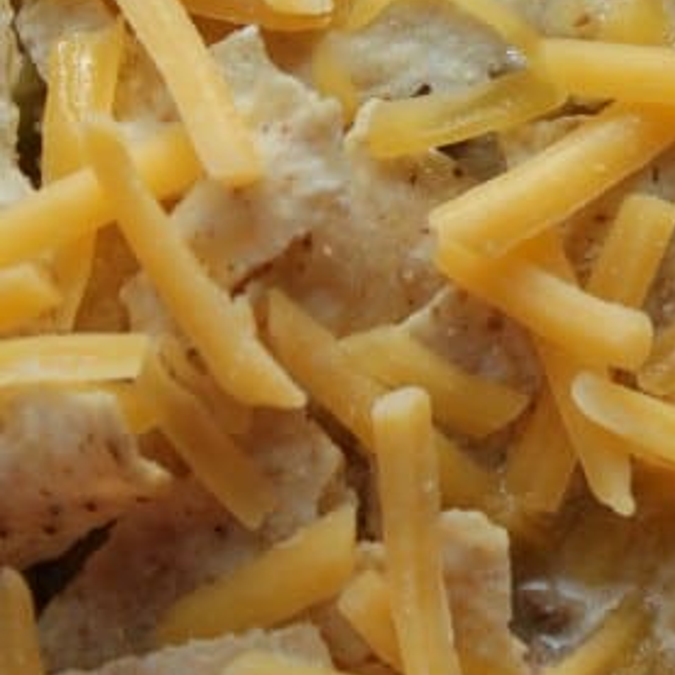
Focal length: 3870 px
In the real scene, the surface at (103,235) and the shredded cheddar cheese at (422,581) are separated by 3 centimetres, point to point.
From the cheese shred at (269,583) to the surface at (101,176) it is 3 centimetres.
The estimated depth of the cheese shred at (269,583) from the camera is 25 centimetres.
